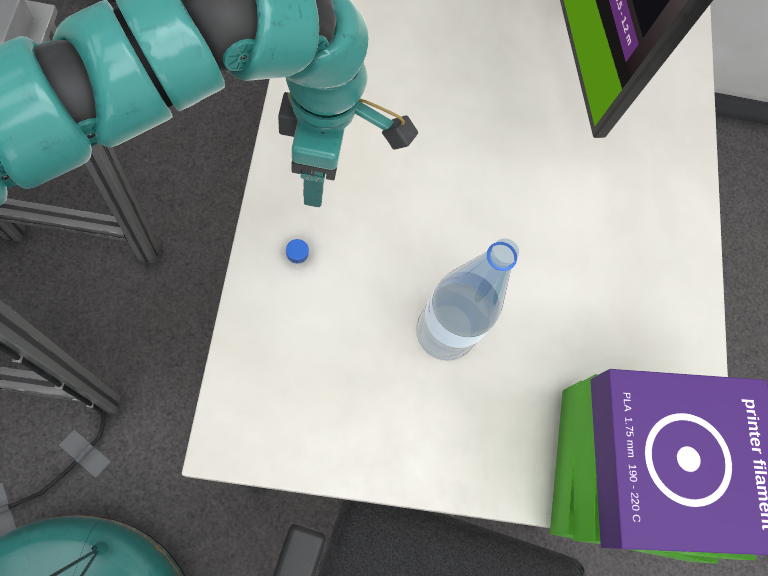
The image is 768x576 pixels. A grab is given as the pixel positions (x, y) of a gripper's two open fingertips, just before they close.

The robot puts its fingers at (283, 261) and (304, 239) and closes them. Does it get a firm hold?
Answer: Yes

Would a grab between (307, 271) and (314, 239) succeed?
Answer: No

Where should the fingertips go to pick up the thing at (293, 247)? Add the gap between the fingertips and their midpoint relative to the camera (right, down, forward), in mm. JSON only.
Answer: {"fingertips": [[279, 252], [315, 253]], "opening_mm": 54, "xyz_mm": [-134, -54, 1071]}

